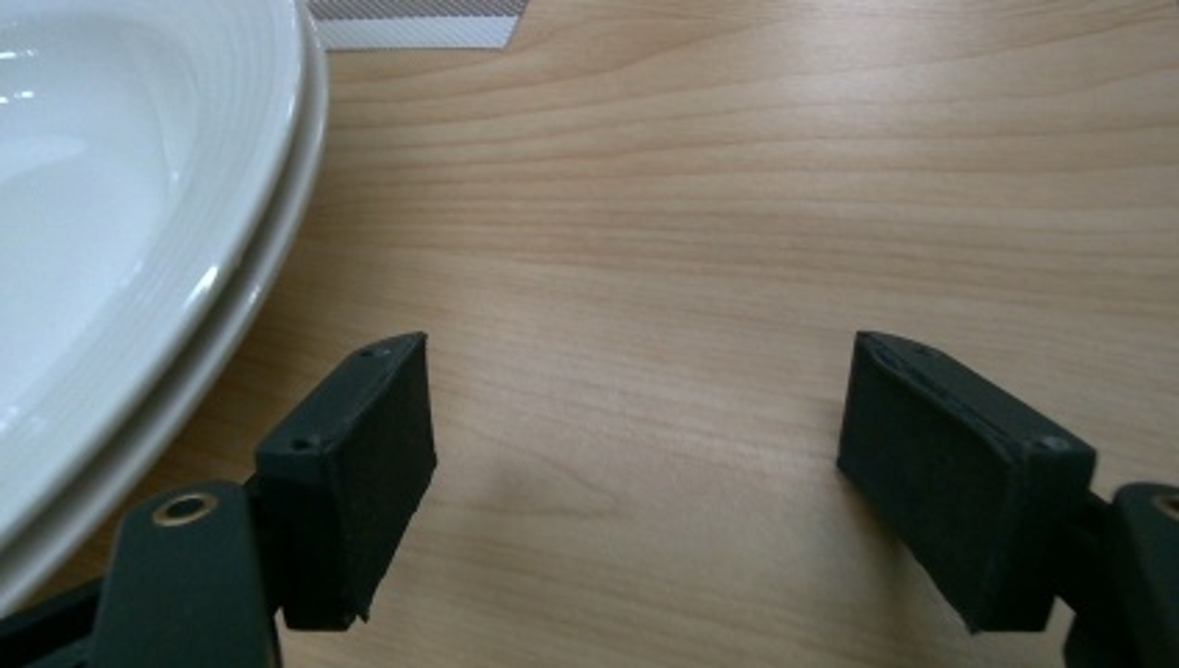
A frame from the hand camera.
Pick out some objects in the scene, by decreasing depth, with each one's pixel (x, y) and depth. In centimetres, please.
- white ceramic plate: [51, 221]; 15.6 cm
- white ceramic plate: [134, 446]; 8.9 cm

